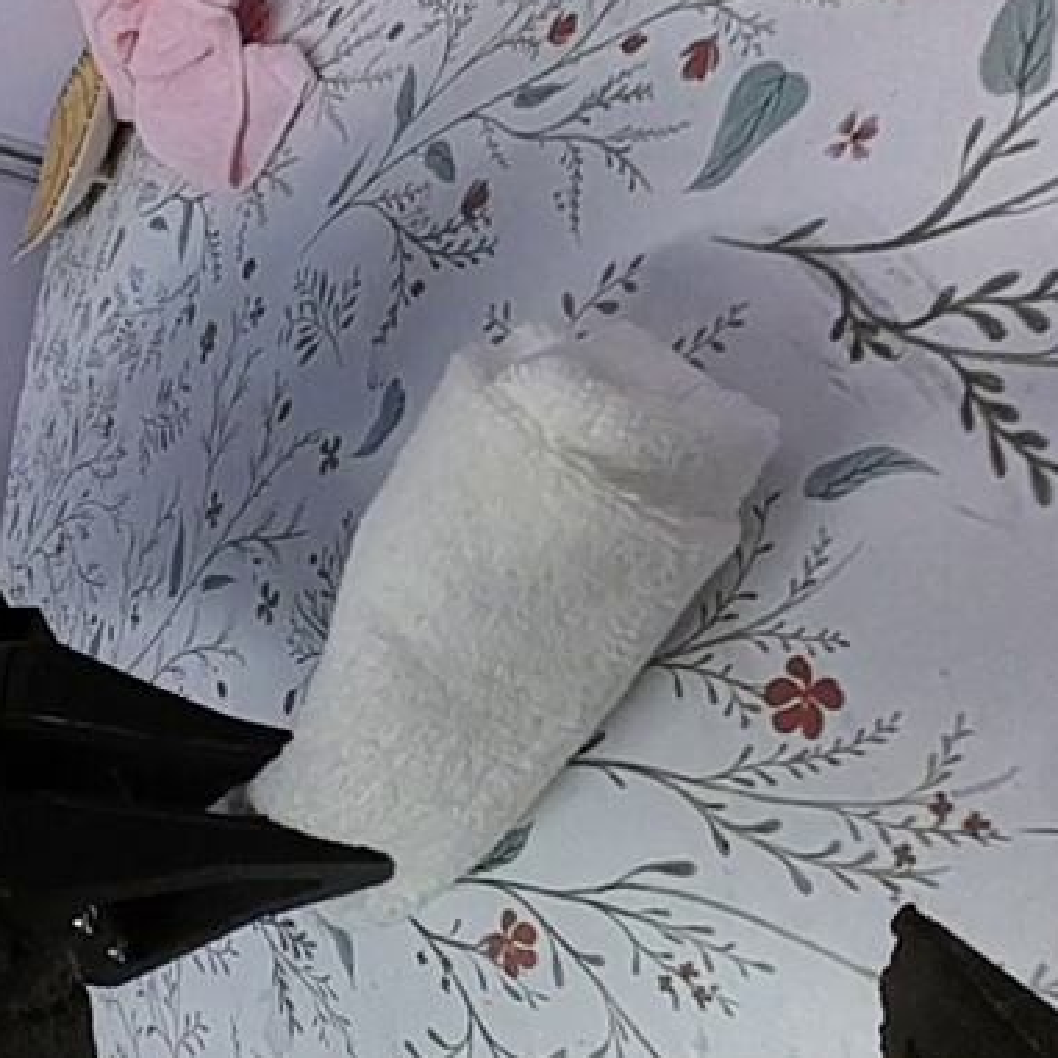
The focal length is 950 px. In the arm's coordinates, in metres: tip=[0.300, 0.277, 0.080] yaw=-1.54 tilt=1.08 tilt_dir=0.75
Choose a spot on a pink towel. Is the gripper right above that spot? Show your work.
Pink towel: pixel (209, 95)
Going straight down, the gripper lands at: (836, 908)
Offset right in the picture ≈ -0.249 m
Offset up in the picture ≈ 0.326 m
Picture right, in the arm's axes = (cos(yaw), sin(yaw)) = (cos(-1.54), sin(-1.54)) = (0.031, -1.000)
Picture up, in the arm's axes = (-sin(yaw), cos(yaw)) = (1.000, 0.031)
Move = offset right · picture right + offset up · picture up = -0.249 · (0.031, -1.000) + 0.326 · (1.000, 0.031) = (0.318, 0.259) m
Target = tip + move = (0.300, 0.277) + (0.318, 0.259) = (0.618, 0.536) m
Distance to move = √(0.318² + 0.259²) = 0.410 m
Lined up (within 0.02 m)? 0.410 ≥ 0.02, so no
